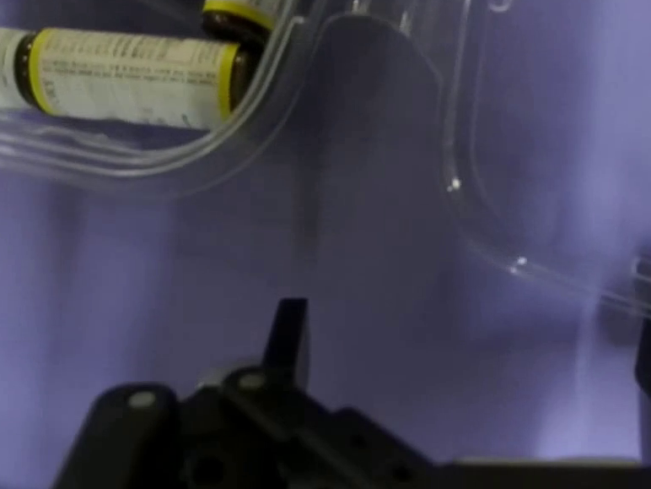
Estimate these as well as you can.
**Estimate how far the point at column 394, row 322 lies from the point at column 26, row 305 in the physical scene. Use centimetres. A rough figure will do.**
About 11 cm.

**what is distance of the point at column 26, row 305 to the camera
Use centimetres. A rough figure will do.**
About 19 cm.

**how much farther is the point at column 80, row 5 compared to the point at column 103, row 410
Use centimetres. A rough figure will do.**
About 9 cm.

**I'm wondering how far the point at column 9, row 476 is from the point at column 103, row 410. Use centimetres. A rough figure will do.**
About 11 cm.

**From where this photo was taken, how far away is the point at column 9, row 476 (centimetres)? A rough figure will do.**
About 19 cm.

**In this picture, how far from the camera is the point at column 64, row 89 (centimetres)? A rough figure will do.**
About 17 cm.

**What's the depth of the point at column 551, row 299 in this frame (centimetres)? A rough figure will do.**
About 18 cm.

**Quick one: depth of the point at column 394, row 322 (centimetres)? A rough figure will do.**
About 18 cm.

